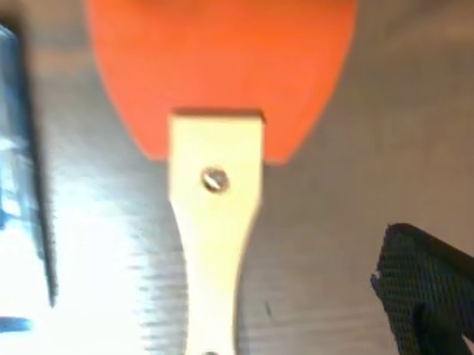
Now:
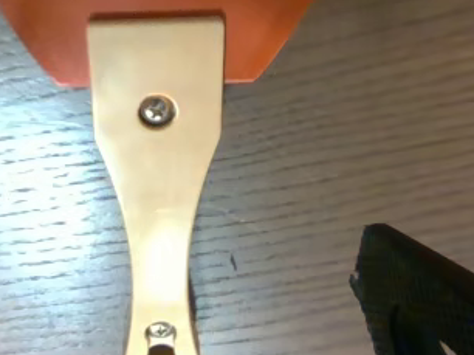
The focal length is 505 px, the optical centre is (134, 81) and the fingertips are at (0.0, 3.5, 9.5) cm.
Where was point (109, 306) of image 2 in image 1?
[168, 343]
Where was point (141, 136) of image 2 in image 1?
[203, 197]
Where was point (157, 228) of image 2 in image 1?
[211, 273]
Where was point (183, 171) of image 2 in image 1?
[232, 227]
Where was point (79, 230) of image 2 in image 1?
[150, 274]
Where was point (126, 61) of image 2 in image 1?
[195, 140]
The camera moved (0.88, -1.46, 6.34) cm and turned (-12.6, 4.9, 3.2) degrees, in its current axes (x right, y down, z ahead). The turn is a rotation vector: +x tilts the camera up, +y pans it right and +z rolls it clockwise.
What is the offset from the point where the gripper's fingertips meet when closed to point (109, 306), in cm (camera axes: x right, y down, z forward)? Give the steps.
Same point in image 1: (168, 343)
Lens distortion: small
Corrected for the turn = (168, 343) rotated by (12.6, -4.9, -3.2) degrees = (134, 213)
Shift in y = 213 - 306 = -93 px
Pixels from centre = 213 - 81 = 132 px
Depth = (focal length * move down - pixels from centre * move ahead) / shift = (505 * (-1.46) - 132 * 6.34) / (-93) = (-737.3 - 836.88) / (-93) = -1574.18 / (-93) = 16.9 cm
Right of the camera = (x - centre x) * depth / focal length = (109 - 134) * 16.9 / 505 = -0.8 cm
Down from the camera = (y - centre y) * depth / focal length = (306 - 81) * 16.9 / 505 = 7.5 cm
From the fingertips = (right, down, depth) - fingertips = (-0.8, 7.5, 16.9) - (0.0, 3.5, 9.5) = (-0.8, 4.0, 7.4) cm
Would closing now pinch that exact spot? no
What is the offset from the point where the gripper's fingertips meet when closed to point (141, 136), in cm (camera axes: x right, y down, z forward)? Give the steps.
Same point in image 1: (203, 197)
Lens distortion: small
Corrected for the turn = (203, 197) rotated by (12.6, -4.9, -3.2) degrees = (161, 81)
Shift in y = 81 - 136 = -55 px
Pixels from centre = 81 - 81 = 0 px
Depth = (focal length * move down - pixels from centre * move ahead) / shift = (505 * (-1.46) - 0 * 6.34) / (-55) = (-737.3 - 0) / (-55) = -737.3 / (-55) = 13.4 cm
Right of the camera = (x - centre x) * depth / focal length = (141 - 134) * 13.4 / 505 = 0.2 cm
Down from the camera = (y - centre y) * depth / focal length = (136 - 81) * 13.4 / 505 = 1.5 cm
From the fingertips = (right, down, depth) - fingertips = (0.2, 1.5, 13.4) - (0.0, 3.5, 9.5) = (0.2, -2.0, 3.9) cm
Would closing now pinch that exact spot? no
